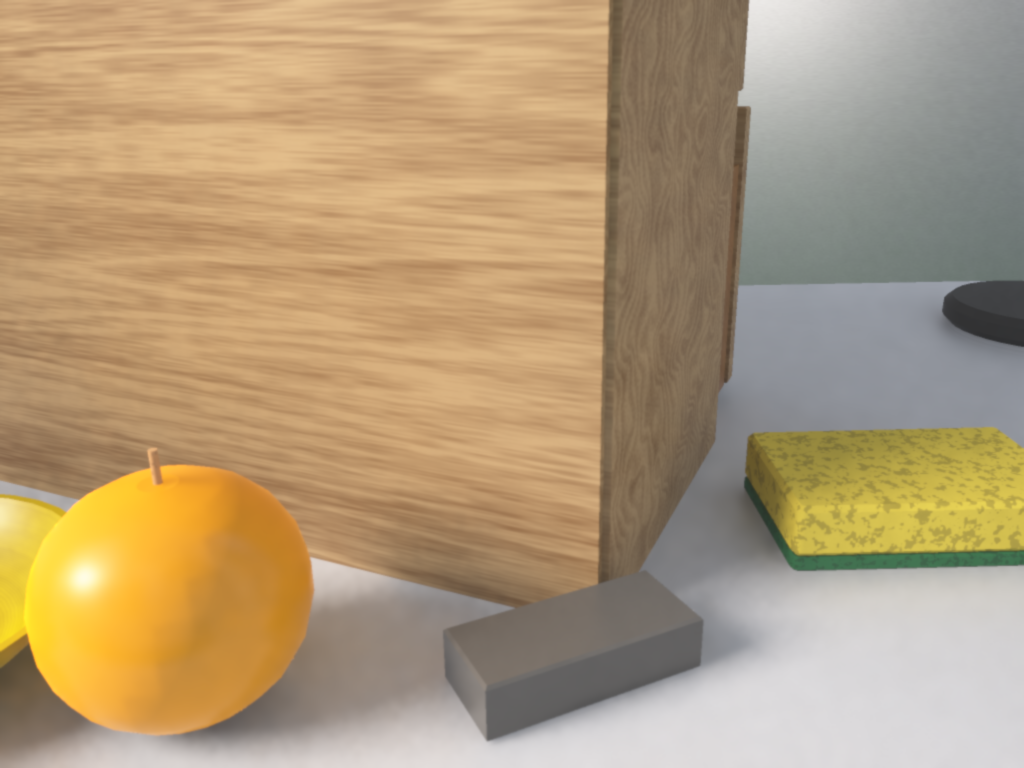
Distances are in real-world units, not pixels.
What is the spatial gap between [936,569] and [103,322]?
33.2 cm

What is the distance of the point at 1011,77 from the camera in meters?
2.74

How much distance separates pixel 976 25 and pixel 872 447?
2.90m

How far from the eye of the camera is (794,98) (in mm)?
2998

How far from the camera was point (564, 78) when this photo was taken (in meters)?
0.25

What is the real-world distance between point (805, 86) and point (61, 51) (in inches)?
118.57

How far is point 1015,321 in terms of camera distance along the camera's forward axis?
0.57m

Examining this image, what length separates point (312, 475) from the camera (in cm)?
33.5

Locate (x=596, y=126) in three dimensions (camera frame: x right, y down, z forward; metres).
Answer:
(0.023, -0.071, 0.248)

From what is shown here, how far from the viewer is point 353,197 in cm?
28.8

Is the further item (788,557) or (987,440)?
(987,440)

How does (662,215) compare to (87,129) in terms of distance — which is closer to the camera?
(662,215)

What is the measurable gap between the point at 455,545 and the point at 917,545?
0.17 meters

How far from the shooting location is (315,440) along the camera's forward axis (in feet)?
1.08

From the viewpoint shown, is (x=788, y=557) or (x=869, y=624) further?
(x=788, y=557)

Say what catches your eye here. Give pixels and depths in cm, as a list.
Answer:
- block (569,652): 26.1 cm

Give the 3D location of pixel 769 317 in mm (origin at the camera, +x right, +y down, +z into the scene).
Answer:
(186, -48, 650)

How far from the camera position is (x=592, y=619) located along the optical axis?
27.6 centimetres
